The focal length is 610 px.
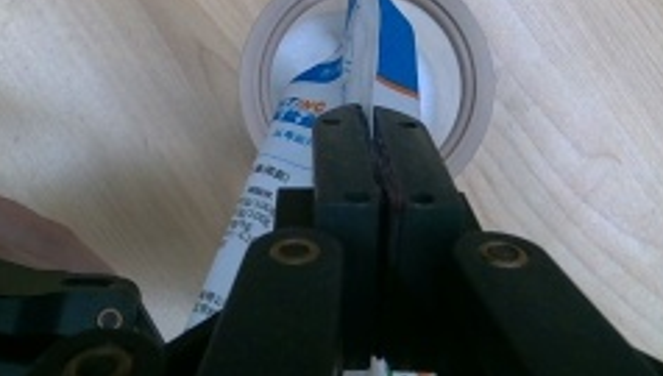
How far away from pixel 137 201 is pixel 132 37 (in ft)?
0.247

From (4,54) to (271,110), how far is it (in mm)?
159

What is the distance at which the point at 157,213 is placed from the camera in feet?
0.903

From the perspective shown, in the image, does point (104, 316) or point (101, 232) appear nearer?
point (104, 316)

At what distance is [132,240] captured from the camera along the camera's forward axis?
10.85 inches

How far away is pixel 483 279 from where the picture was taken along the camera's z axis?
0.070 metres

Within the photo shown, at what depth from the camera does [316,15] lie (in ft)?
0.610

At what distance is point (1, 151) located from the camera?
270 millimetres

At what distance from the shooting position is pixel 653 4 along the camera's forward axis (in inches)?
11.06

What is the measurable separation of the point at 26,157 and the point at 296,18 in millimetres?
160

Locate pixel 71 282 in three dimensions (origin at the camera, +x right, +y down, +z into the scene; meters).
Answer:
(-0.050, 0.018, 0.116)

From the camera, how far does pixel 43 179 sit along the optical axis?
27.2 centimetres

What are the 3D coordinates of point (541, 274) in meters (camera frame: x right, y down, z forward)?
(0.024, 0.010, 0.072)

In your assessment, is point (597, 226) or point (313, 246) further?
point (597, 226)

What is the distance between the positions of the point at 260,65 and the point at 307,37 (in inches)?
0.72

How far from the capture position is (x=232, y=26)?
272 millimetres

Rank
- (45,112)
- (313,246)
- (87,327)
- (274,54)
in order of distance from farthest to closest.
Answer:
(45,112) → (274,54) → (87,327) → (313,246)

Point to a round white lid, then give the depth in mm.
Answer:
(455, 79), 187 mm
